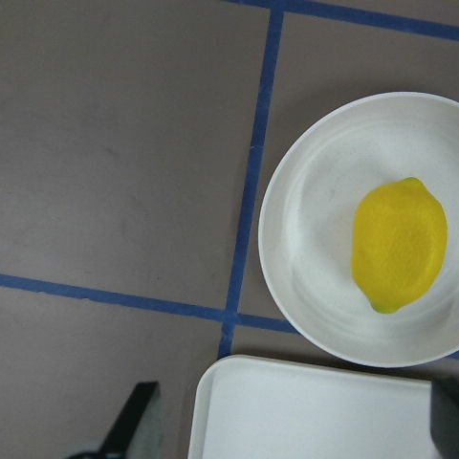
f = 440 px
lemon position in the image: x=399, y=245
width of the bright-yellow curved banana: bright-yellow curved banana not visible
